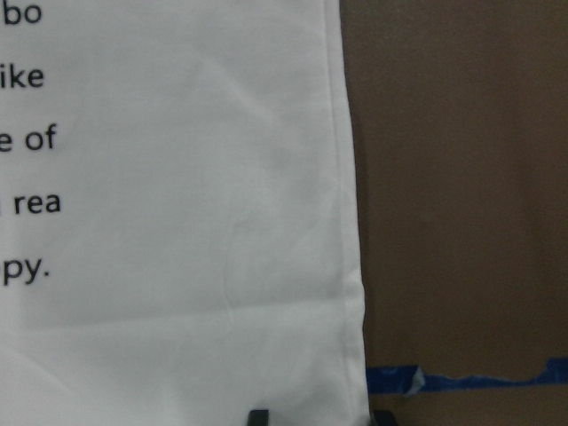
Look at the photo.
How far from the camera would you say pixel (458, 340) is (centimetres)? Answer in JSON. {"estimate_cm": 15.0}
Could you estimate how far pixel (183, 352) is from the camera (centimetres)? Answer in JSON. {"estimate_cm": 14.7}
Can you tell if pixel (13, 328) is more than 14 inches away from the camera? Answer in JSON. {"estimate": false}
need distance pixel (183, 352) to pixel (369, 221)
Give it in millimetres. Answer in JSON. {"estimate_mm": 82}
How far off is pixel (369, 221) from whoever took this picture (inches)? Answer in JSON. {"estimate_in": 5.9}
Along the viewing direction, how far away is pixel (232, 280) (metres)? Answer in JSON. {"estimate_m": 0.147}
